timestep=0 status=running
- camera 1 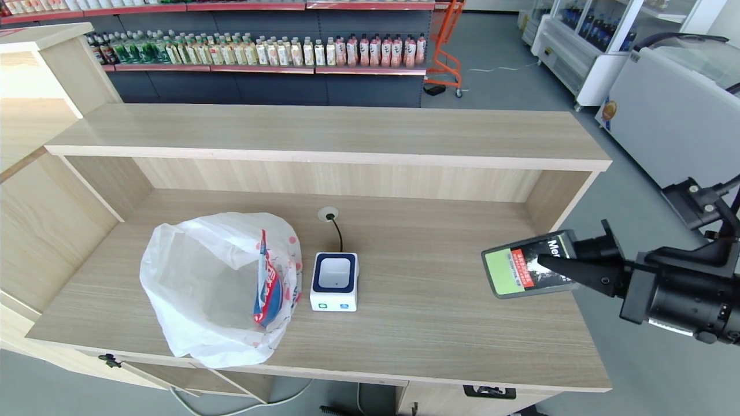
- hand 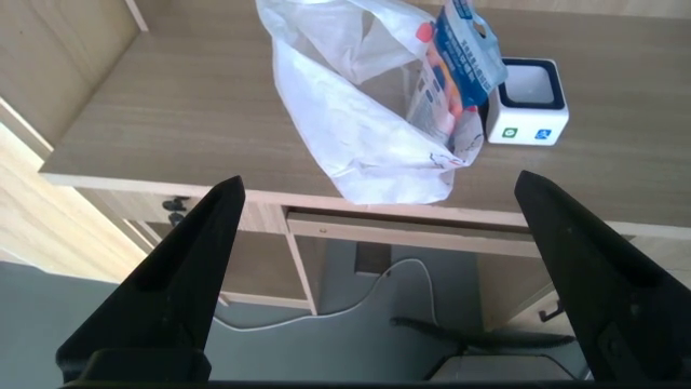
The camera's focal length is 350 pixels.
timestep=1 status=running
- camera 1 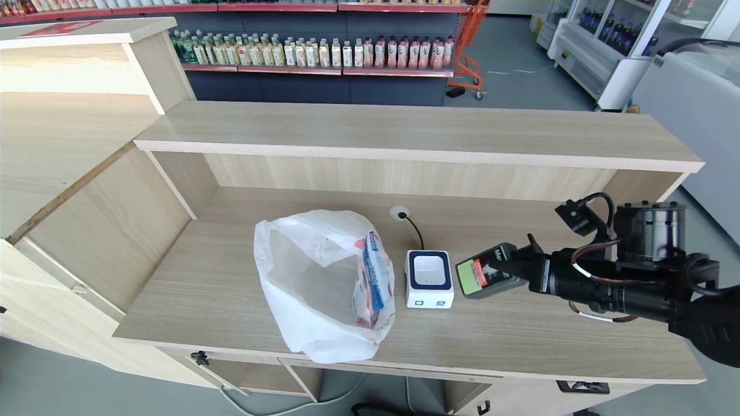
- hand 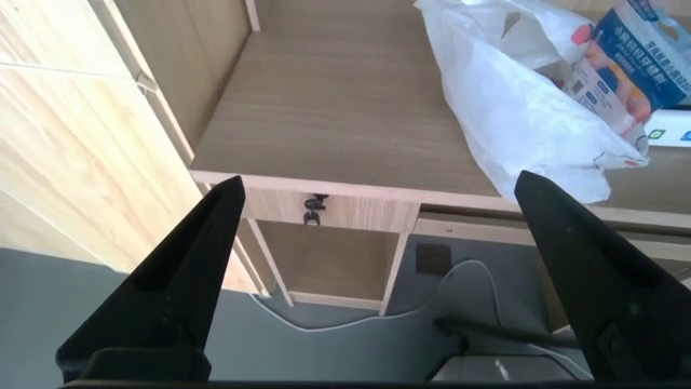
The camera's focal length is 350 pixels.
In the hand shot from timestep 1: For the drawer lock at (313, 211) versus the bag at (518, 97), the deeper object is the drawer lock.
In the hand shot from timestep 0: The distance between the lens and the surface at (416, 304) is 106 centimetres.
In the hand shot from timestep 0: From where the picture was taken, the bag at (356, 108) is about 34 centimetres away.
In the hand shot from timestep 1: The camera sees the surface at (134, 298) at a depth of 8 centimetres.
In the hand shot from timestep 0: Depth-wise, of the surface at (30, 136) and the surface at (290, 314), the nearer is the surface at (30, 136).
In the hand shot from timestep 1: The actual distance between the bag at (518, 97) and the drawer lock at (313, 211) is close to 29 centimetres.
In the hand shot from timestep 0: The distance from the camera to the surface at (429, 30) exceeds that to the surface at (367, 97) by 10 centimetres.
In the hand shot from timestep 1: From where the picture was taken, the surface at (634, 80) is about 38 centimetres away.
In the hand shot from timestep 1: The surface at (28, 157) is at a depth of 57 centimetres.
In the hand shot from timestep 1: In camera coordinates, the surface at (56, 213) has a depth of 74 centimetres.
